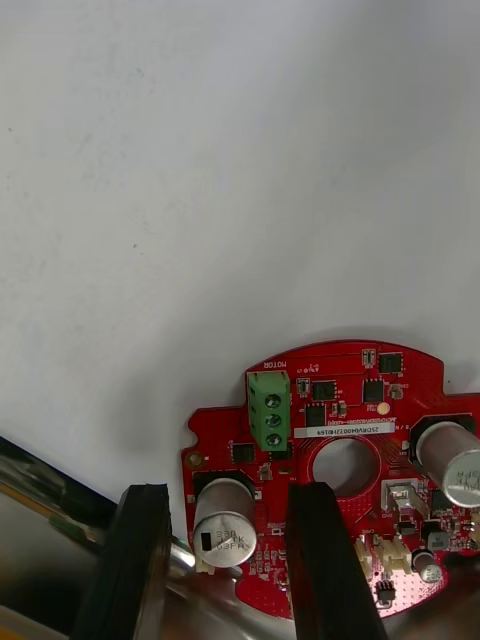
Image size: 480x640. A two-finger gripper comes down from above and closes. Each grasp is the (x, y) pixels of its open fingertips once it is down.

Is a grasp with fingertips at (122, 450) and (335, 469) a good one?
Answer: No

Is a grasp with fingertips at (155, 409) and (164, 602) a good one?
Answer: No

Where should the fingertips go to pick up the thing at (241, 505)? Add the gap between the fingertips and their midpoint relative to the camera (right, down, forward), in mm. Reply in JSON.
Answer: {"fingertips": [[152, 515], [293, 505]], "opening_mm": 38, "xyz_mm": [-2, 54, 105]}

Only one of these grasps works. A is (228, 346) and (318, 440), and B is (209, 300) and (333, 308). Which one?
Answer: A

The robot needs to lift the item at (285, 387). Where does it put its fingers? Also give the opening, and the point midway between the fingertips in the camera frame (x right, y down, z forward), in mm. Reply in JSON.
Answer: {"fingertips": [[208, 404], [327, 404]], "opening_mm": 32, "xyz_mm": [10, 25, 103]}

